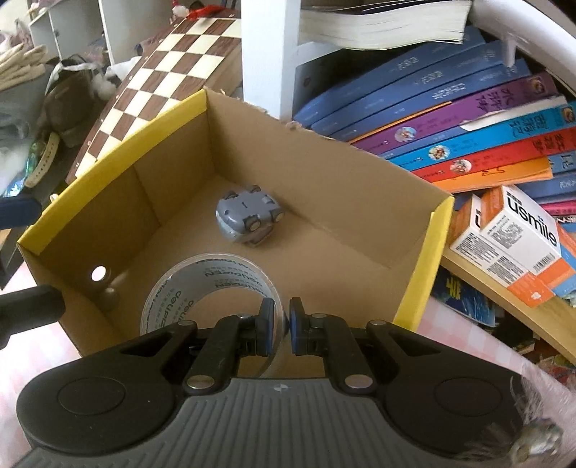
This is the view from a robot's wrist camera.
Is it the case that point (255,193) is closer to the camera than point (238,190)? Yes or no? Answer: yes
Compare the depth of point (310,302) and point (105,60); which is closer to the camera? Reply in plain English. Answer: Looks like point (310,302).
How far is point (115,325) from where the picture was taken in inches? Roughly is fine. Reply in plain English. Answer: Approximately 8 inches.
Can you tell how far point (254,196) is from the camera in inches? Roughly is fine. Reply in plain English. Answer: I'd estimate 10 inches.
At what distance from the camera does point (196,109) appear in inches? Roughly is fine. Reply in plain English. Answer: The depth is 9 inches.
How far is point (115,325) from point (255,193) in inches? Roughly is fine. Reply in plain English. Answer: Around 7 inches, point to point.
